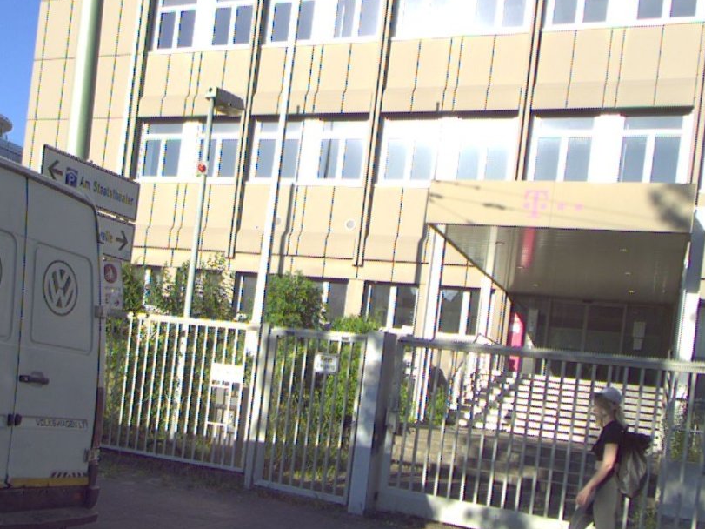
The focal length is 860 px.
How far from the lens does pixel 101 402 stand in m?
5.61

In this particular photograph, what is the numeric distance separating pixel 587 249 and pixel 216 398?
30.1ft

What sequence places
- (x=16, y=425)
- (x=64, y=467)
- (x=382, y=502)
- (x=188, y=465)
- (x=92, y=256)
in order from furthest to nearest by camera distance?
(x=188, y=465) → (x=382, y=502) → (x=92, y=256) → (x=64, y=467) → (x=16, y=425)

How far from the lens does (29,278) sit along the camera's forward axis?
5105 mm

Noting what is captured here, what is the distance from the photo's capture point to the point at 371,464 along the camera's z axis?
950cm

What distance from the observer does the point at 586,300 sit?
2628 cm

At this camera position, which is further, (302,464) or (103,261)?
(302,464)

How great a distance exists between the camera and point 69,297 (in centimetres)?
545

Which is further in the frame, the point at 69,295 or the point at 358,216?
the point at 358,216

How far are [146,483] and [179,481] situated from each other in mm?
421

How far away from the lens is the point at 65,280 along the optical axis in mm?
5395

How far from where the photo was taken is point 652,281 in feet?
85.0

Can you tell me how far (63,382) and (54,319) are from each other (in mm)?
396

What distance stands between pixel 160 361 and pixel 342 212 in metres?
17.8

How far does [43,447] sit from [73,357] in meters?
0.62

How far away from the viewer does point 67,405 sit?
5343 mm

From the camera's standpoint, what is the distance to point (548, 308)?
87.5 ft

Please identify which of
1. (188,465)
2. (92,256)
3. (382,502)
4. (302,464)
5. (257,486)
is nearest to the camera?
(92,256)

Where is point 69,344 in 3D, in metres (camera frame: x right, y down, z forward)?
(-1.85, 0.49, 5.40)

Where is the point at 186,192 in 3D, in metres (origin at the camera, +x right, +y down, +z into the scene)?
(-6.03, -2.50, 31.01)

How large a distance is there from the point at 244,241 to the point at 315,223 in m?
2.56

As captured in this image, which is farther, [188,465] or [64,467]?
[188,465]

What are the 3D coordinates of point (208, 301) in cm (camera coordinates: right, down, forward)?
(-430, 103, 2523)
